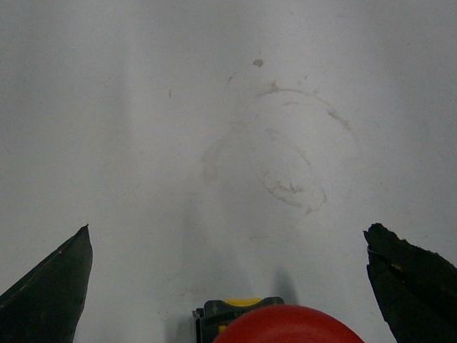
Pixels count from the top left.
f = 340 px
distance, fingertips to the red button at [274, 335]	3.4 centimeters
